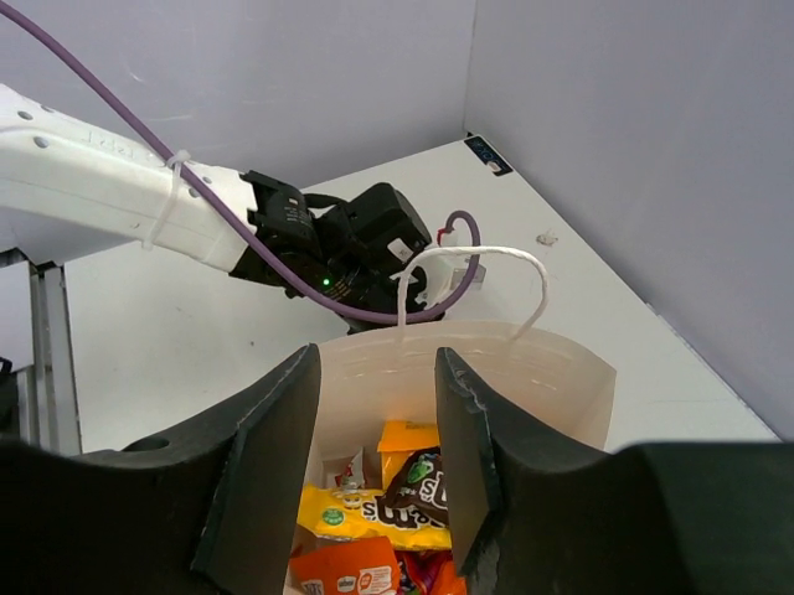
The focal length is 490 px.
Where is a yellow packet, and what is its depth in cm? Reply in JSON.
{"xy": [331, 513], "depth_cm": 33.4}
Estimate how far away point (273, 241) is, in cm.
36.1
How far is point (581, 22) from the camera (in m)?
0.586
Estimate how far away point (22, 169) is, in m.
0.269
